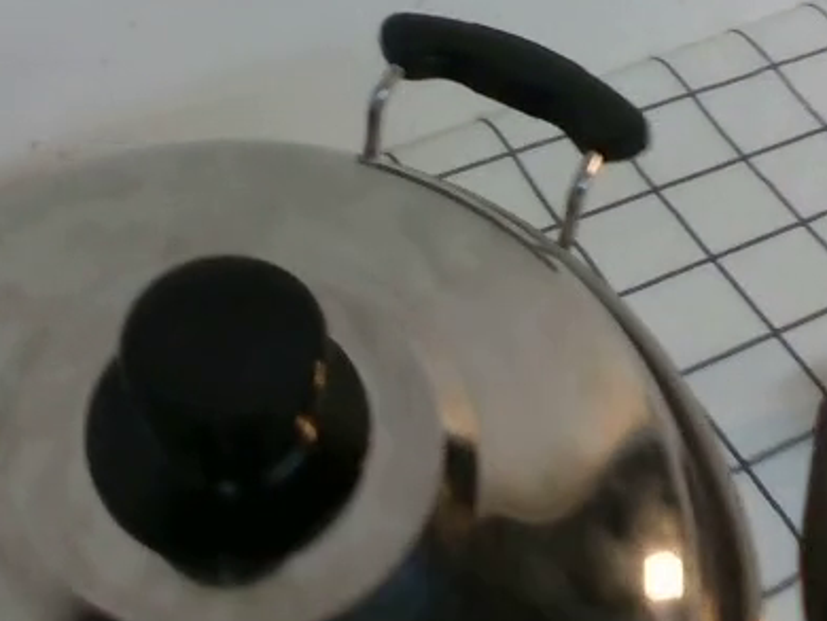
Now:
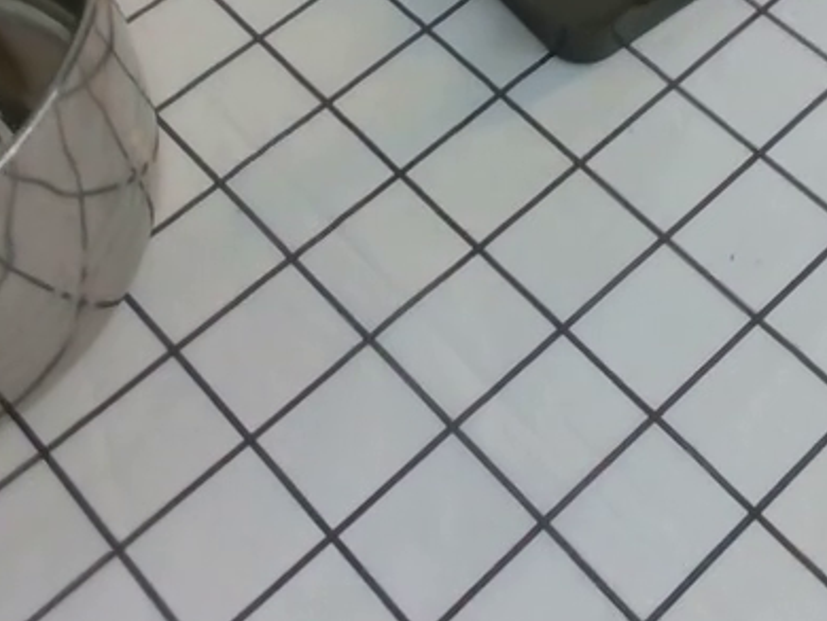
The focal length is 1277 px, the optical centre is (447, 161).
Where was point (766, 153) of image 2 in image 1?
out of view
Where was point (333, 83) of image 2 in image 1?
out of view
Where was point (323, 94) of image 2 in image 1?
out of view
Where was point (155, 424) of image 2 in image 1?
out of view
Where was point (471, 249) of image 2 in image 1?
out of view
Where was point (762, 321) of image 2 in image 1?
out of view
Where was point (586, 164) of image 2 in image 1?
out of view
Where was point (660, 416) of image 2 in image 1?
out of view
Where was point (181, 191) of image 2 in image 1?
out of view
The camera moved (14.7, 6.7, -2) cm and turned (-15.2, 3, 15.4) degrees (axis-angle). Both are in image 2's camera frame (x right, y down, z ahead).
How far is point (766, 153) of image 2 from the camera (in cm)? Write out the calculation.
In image 1: out of view, so can't triangulate
Depth ≈ 45.0 cm
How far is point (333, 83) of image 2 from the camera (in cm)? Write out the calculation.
In image 1: out of view, so can't triangulate
Depth ≈ 47.3 cm
